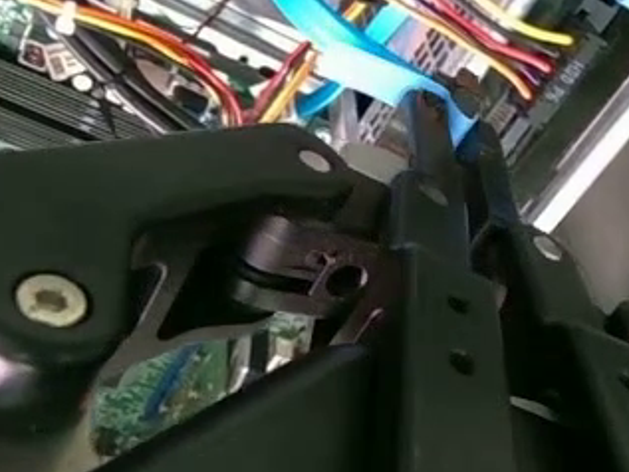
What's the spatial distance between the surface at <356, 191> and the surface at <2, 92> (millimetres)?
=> It comes to 250 mm.
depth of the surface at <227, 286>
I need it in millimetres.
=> The camera is 111 mm from the surface at <227, 286>.
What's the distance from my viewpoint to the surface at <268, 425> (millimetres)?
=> The depth is 76 mm.
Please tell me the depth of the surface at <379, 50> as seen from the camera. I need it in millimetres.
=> 157 mm, roughly.
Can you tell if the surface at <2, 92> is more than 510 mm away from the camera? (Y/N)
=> N.
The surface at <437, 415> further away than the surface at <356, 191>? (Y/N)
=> N.
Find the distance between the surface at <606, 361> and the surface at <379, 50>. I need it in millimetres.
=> ~86 mm
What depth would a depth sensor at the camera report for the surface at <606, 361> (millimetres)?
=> Looks like 94 mm.
